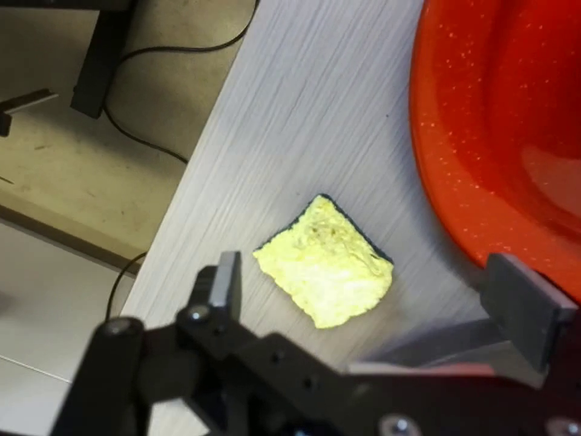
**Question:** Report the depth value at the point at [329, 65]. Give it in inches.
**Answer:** 8.4

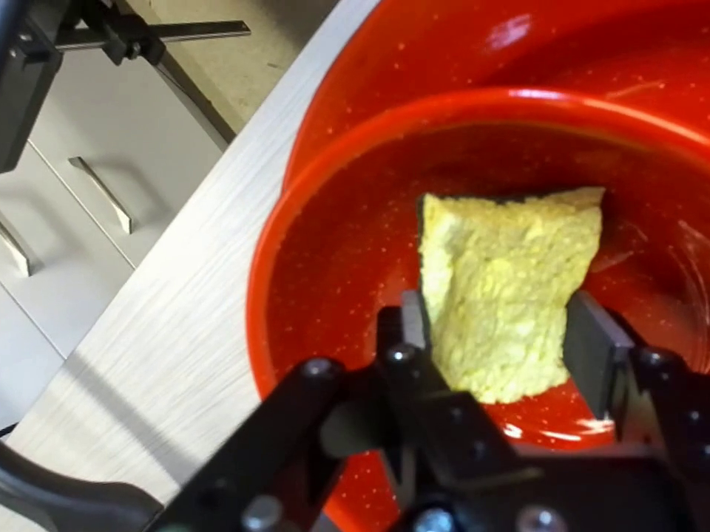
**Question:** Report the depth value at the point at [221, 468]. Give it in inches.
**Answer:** 3.7

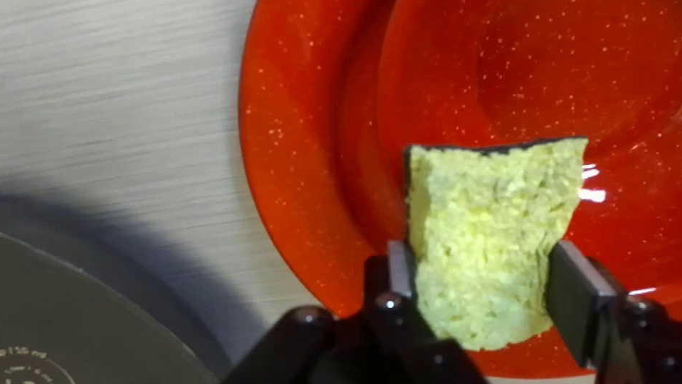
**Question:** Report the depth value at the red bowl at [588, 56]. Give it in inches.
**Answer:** 8.1

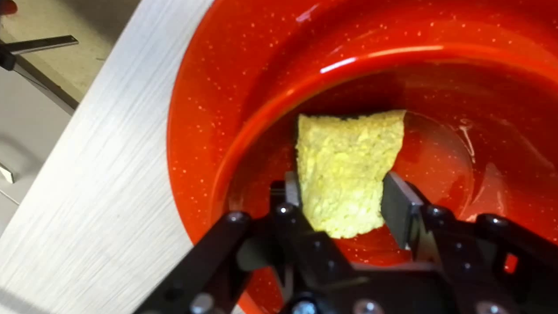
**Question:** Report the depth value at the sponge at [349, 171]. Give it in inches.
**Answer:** 6.2

